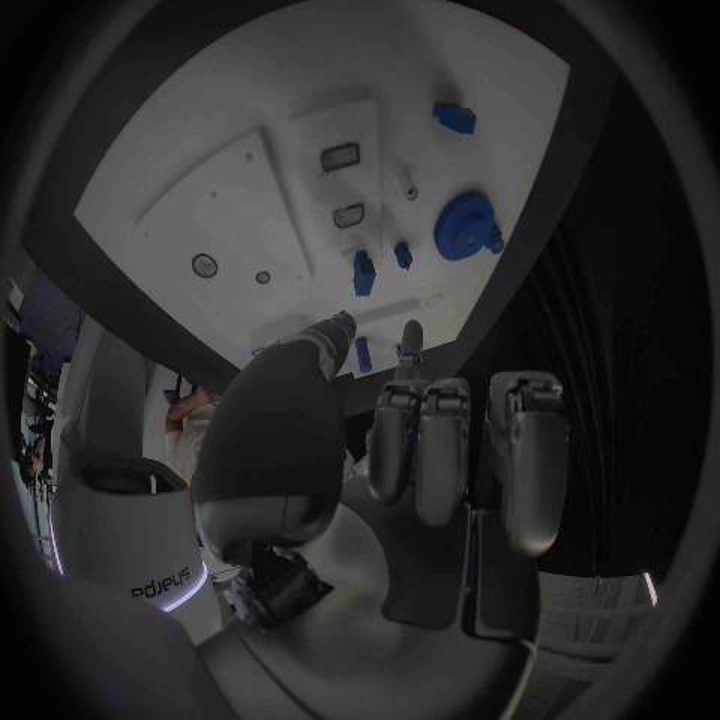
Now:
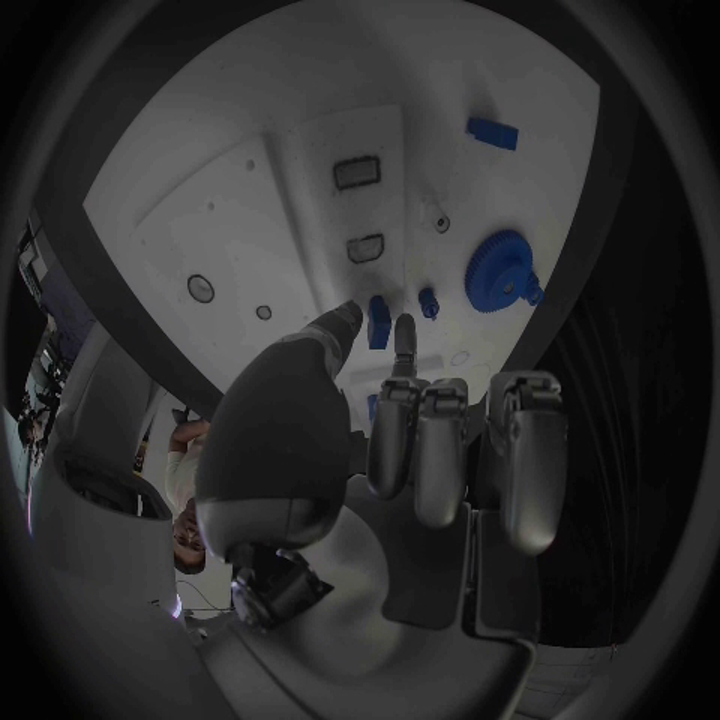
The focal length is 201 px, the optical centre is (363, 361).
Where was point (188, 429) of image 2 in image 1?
[182, 406]
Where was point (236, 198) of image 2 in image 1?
[237, 185]
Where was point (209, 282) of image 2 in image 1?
[212, 259]
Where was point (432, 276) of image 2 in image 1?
[406, 233]
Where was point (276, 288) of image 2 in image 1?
[274, 256]
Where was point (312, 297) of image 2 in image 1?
[305, 260]
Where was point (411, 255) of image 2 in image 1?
[387, 217]
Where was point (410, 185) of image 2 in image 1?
[384, 161]
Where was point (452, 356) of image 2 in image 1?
[427, 298]
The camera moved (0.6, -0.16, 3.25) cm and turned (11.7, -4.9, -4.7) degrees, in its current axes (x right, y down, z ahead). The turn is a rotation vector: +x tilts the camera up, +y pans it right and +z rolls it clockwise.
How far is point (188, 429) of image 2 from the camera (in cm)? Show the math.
In image 1: (182, 406)
Lens distortion: too large to triangulate
Depth by eye: about 79.3 cm
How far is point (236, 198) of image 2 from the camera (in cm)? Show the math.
In image 1: (237, 185)
Lens distortion: too large to triangulate
Depth by eye: about 8.3 cm
